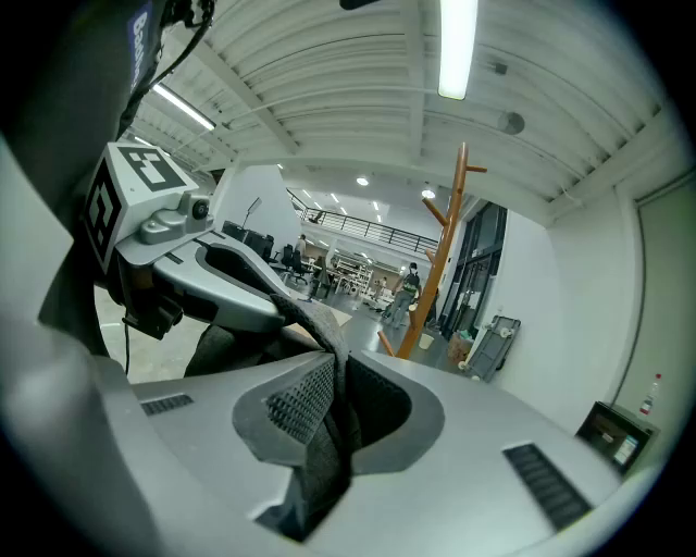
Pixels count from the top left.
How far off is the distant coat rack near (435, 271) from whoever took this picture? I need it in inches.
15.2in.

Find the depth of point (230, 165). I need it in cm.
292.8cm.

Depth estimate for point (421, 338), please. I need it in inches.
122.1in.

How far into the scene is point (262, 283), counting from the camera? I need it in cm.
13.7cm.

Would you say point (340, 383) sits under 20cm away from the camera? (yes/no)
Yes.

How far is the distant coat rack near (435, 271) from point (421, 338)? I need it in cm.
328.8cm.

